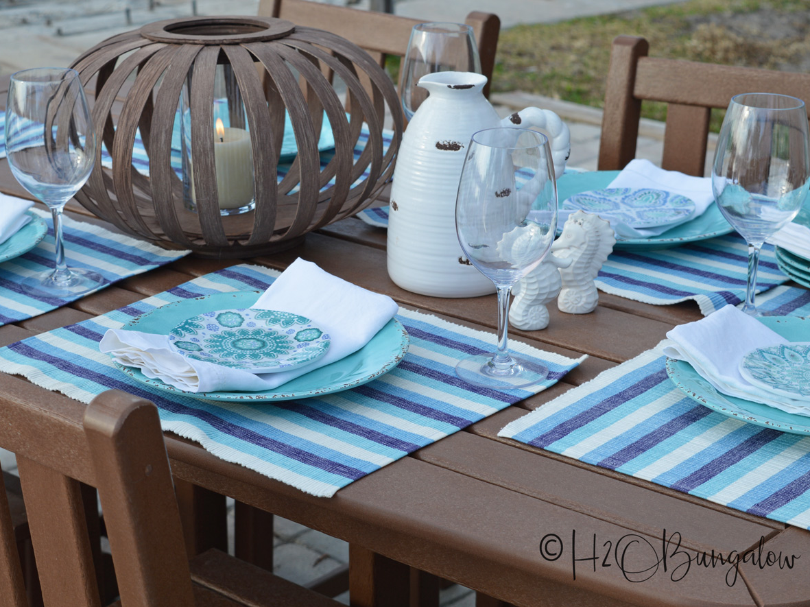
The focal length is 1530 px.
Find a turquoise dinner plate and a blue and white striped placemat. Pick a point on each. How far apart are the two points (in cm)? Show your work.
Turquoise dinner plate: pixel (293, 389), depth ≈ 134.2 cm
Blue and white striped placemat: pixel (294, 424), depth ≈ 131.4 cm
Offset in the image plane ≈ 2.9 cm
Depth offset = 134.2 - 131.4 = 2.8 cm
Distance = √(offset in the image plane² + depth offset²) = √(2.9² + 2.8²) = 4.0 cm
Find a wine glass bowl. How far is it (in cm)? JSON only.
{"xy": [505, 234], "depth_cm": 132.5}
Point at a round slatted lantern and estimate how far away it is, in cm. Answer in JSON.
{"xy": [262, 106], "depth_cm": 156.6}
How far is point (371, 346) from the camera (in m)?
1.424
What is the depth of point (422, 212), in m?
1.540
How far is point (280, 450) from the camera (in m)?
1.270
